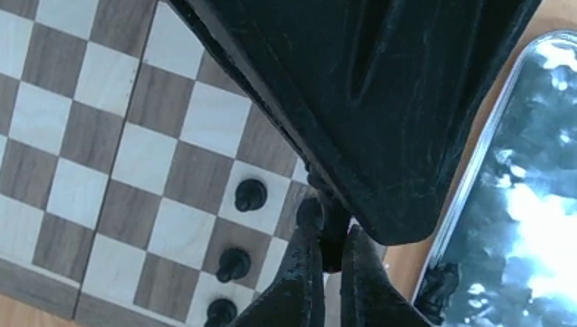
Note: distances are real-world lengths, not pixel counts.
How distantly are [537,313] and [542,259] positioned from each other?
29 millimetres

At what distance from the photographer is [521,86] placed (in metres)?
0.30

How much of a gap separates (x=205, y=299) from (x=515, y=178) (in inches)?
6.68

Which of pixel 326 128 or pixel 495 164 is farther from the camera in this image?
pixel 495 164

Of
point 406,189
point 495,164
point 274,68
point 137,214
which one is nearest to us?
point 274,68

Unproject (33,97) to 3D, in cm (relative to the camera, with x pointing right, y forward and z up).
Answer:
(-12.8, 33.3, 3.3)

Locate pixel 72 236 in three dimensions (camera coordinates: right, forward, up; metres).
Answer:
(-0.111, 0.341, -0.038)

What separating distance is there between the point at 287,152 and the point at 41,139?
0.419 ft

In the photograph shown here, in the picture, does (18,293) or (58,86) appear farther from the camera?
(18,293)

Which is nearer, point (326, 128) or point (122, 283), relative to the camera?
point (326, 128)

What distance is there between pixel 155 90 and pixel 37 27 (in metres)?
0.07

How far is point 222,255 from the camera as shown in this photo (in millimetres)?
323

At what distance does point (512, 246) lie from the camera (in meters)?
0.32

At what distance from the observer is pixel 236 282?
0.33m

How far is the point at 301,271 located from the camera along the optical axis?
11.1cm

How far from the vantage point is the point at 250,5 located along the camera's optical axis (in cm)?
8.1

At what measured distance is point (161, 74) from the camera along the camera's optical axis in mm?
317

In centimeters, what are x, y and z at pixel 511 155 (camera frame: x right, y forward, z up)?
(11.1, 30.9, 0.4)

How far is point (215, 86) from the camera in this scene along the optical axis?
0.31m

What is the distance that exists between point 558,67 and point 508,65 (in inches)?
0.93

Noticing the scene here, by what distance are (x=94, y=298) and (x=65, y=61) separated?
0.406 ft

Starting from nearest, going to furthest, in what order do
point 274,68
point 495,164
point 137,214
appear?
point 274,68 → point 495,164 → point 137,214

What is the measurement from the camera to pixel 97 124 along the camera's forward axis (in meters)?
0.33
